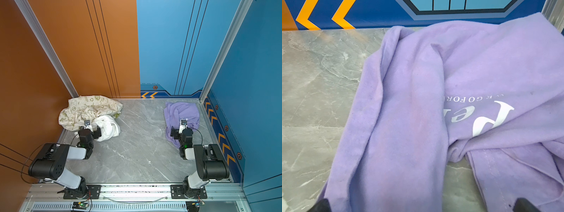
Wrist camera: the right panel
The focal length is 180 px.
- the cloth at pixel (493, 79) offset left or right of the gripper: Right 9.2 cm
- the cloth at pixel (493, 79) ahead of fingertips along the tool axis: 15.7 cm
